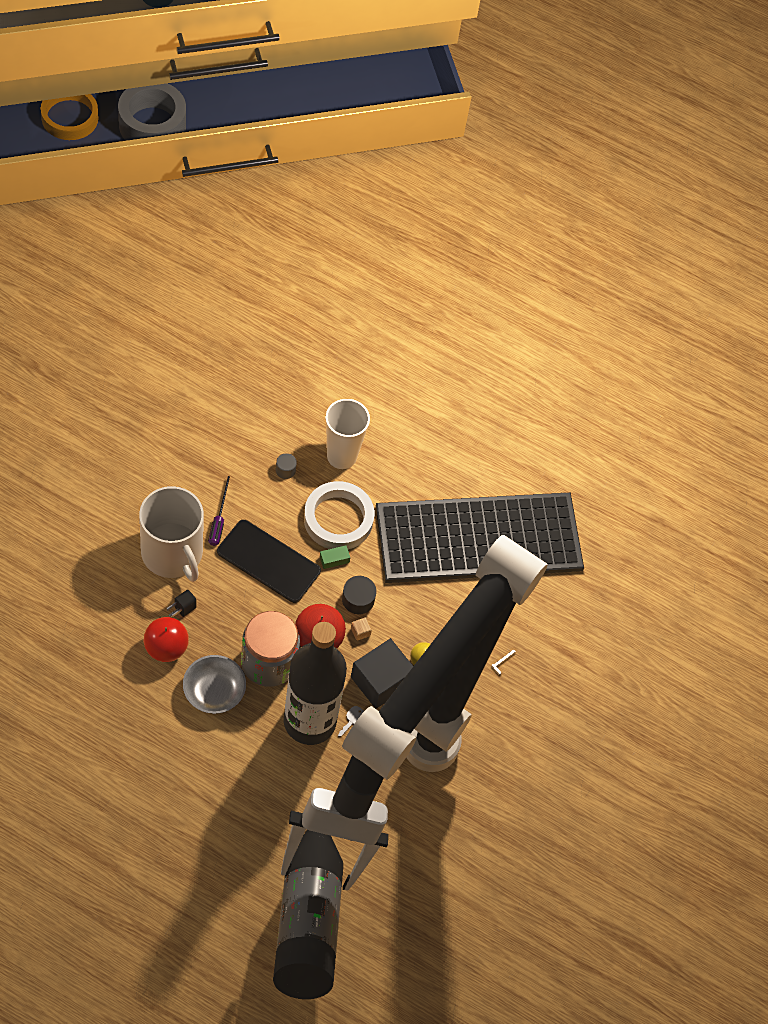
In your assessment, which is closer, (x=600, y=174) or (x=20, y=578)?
(x=20, y=578)

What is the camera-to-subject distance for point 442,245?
3108mm

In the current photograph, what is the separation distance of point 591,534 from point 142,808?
79.7 centimetres

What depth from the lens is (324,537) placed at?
2805mm

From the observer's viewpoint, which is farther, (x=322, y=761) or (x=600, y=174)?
(x=600, y=174)

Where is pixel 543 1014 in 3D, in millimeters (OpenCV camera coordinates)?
(213, 671, 2526)

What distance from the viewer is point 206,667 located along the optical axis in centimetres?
270.4

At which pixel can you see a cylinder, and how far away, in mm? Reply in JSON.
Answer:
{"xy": [286, 466], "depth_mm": 2853}

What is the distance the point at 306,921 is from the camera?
2.390 metres

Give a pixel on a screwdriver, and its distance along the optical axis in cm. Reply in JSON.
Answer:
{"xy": [218, 523], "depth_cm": 280.8}

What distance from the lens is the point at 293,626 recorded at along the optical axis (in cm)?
265.2

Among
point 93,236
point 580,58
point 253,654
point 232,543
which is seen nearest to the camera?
point 253,654

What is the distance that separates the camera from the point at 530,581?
232.9 cm

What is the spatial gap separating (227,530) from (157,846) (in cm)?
49.7

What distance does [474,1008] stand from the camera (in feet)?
8.270

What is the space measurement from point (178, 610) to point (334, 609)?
22.5 cm

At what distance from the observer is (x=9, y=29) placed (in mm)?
2766

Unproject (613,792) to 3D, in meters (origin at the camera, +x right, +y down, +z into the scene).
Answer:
(0.326, 0.398, 2.684)

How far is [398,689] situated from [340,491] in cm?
60.7
